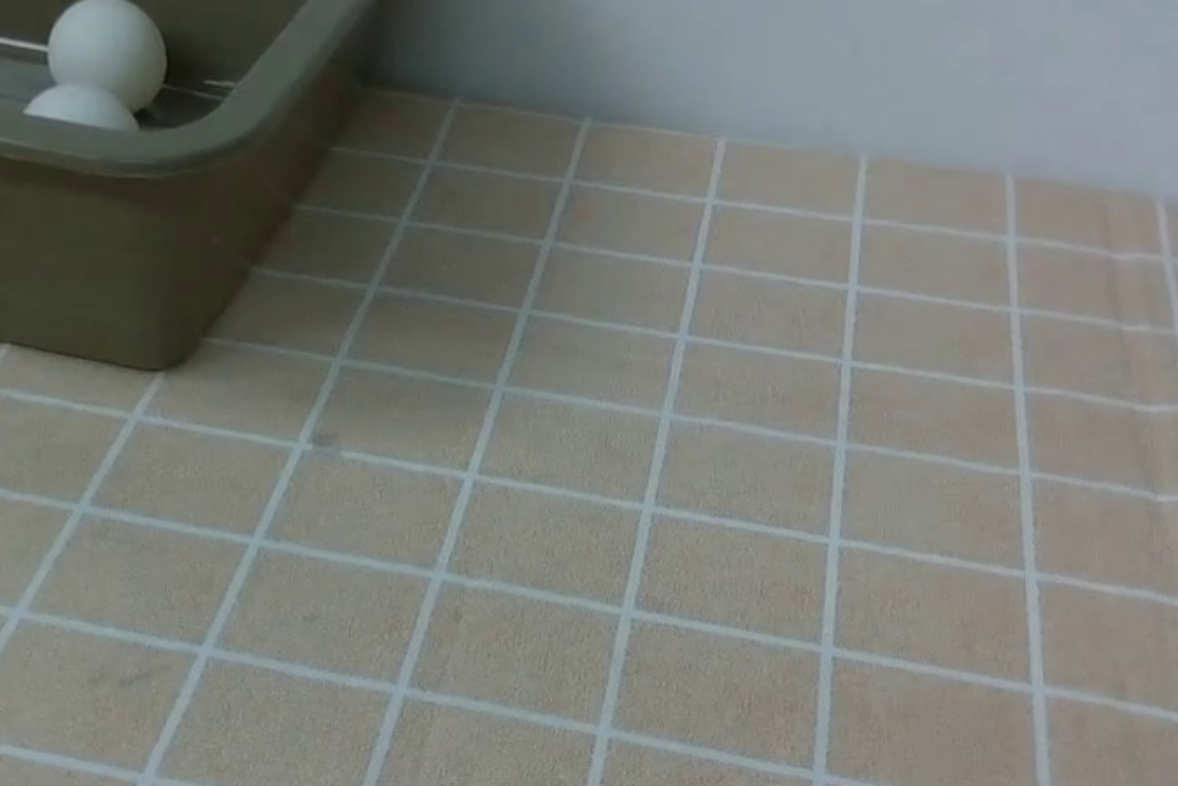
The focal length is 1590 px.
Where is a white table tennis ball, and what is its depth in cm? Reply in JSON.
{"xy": [106, 41], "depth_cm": 53.7}
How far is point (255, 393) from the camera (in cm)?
45.5
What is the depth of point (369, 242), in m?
0.516
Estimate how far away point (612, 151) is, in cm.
56.4
